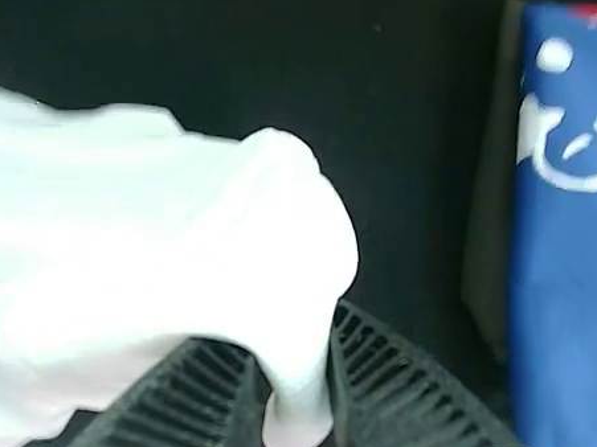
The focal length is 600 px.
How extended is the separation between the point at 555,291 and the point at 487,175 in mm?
60

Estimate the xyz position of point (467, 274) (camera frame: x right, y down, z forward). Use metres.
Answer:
(0.066, 0.020, 0.227)

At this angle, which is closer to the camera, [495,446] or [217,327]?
[495,446]

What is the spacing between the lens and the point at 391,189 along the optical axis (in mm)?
235

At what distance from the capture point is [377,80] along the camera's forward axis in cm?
24.2

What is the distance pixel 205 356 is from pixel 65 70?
0.17 m

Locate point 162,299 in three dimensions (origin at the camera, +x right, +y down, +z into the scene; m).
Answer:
(-0.028, 0.015, 0.125)

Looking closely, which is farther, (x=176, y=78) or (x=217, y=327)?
(x=176, y=78)

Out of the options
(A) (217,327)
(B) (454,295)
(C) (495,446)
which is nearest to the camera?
(C) (495,446)

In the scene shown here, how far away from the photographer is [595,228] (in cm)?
18.5

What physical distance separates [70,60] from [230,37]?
0.06 m

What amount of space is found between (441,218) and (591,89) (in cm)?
7.2

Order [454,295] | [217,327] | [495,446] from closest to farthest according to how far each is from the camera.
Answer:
[495,446] < [217,327] < [454,295]

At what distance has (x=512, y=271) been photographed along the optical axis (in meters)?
0.19

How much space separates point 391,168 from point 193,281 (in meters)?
0.13

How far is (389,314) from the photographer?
0.23 metres

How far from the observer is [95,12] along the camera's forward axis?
24.1 cm

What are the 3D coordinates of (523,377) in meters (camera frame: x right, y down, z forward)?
(0.073, 0.050, 0.189)

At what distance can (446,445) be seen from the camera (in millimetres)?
86

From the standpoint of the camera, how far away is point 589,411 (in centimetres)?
17.9

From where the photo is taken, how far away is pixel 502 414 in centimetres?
22.4

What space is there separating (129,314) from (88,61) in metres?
0.15
